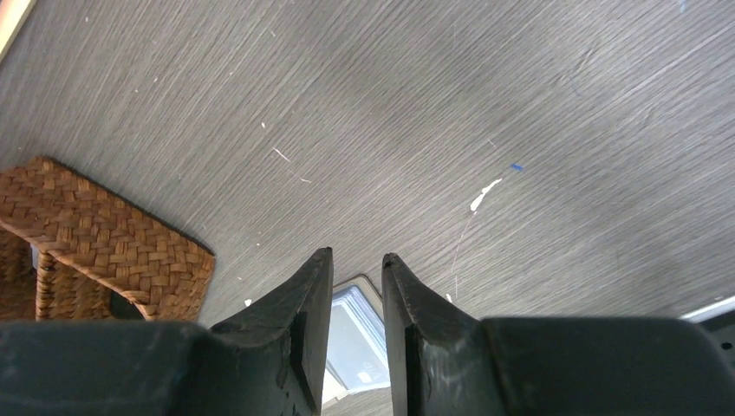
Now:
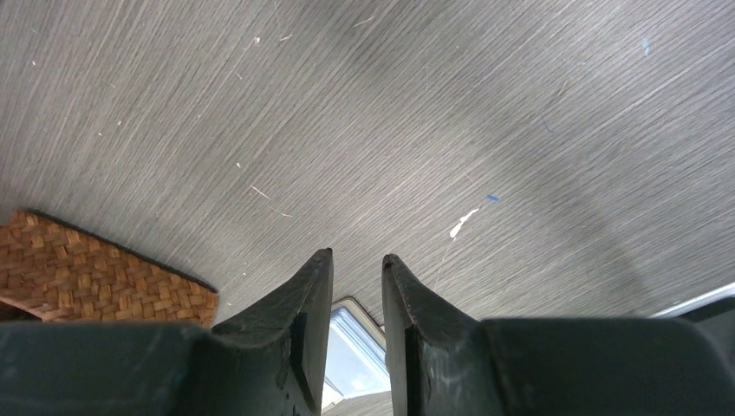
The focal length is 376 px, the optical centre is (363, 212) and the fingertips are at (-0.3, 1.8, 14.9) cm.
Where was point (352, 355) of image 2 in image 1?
[360, 340]
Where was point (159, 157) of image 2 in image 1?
[189, 115]
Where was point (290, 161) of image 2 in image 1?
[314, 122]
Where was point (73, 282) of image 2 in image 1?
[74, 221]
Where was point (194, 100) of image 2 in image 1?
[228, 58]
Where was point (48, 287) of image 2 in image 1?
[49, 221]
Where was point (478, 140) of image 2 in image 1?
[504, 104]
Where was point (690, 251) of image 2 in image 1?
[732, 237]
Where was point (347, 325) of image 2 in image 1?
[358, 305]
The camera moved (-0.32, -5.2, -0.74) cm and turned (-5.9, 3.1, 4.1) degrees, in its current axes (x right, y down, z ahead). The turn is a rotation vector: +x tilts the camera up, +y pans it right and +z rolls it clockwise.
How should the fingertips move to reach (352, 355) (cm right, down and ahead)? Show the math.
Same point in image 1: (360, 340)
Lens distortion: small
Corrected for the turn = (360, 340) rotated by (5.9, -3.1, -4.1) degrees = (348, 299)
Parallax in y = 299 − 355 = -56 px
Pixels from centre = 299 − 212 = 87 px
Depth = (focal length × move down − pixels from centre × move ahead) / parallax = (376 × (-5.2) − 87 × (-0.74)) / (-56) = (-1955.2 − (-64.38)) / (-56) = -1890.82 / (-56) = 33.8 cm
Right of the camera = (x − centre x) × depth / focal length = (352 − 363) × 33.8 / 376 = -1.0 cm
Down from the camera = (y − centre y) × depth / focal length = (355 − 212) × 33.8 / 376 = 12.9 cm
Offset = (right, down, depth) − fingertips = (-1.0, 12.9, 33.8) − (-0.3, 1.8, 14.9) = (-0.7, 11.1, 18.9) cm
Between the fingers? no
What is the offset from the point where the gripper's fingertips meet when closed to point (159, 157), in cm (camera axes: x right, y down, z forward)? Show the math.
Same point in image 1: (189, 115)
Lens distortion: small
Corrected for the turn = (189, 115) rotated by (5.9, -3.1, -4.1) degrees = (149, 83)
Parallax in y = 83 − 157 = -74 px
Pixels from centre = 83 − 212 = -129 px
Depth = (focal length × move down − pixels from centre × move ahead) / parallax = (376 × (-5.2) − (-129) × (-0.74)) / (-74) = (-1955.2 − 95.46) / (-74) = -2050.66 / (-74) = 27.7 cm
Right of the camera = (x − centre x) × depth / focal length = (159 − 363) × 27.7 / 376 = -15.0 cm
Down from the camera = (y − centre y) × depth / focal length = (157 − 212) × 27.7 / 376 = -4.1 cm
Offset = (right, down, depth) − fingertips = (-15.0, -4.1, 27.7) − (-0.3, 1.8, 14.9) = (-14.7, -5.9, 12.8) cm
Between the fingers? no
